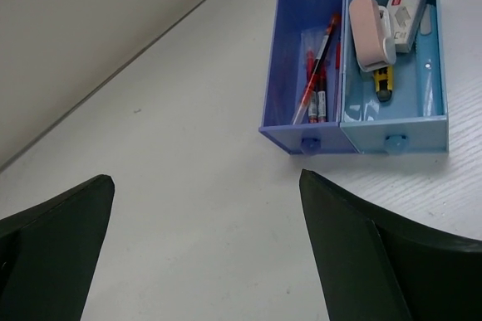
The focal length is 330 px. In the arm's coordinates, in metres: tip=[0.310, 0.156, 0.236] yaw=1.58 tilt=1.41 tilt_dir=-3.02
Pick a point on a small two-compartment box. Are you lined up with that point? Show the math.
Small two-compartment box: at (362, 124)
Where the gripper would land if it went straight down: (345, 246)
Gap right in the picture: about 0.051 m
Gap up in the picture: about 0.077 m
Picture right, in the arm's axes = (cos(yaw), sin(yaw)) = (cos(1.58), sin(1.58)) = (-0.009, 1.000)
Picture up, in the arm's axes = (-sin(yaw), cos(yaw)) = (-1.000, -0.009)
Move = gap right * picture right + gap up * picture up = 0.051 * (-0.009, 1.000) + 0.077 * (-1.000, -0.009) = (-0.077, 0.050) m
Target = tip + move = (0.310, 0.156) + (-0.077, 0.050) = (0.233, 0.206) m
Length of the move = sqrt((-0.077)^2 + 0.050^2) = 0.092 m
Lined up (within 0.02 m)? 0.092 >= 0.02, so no
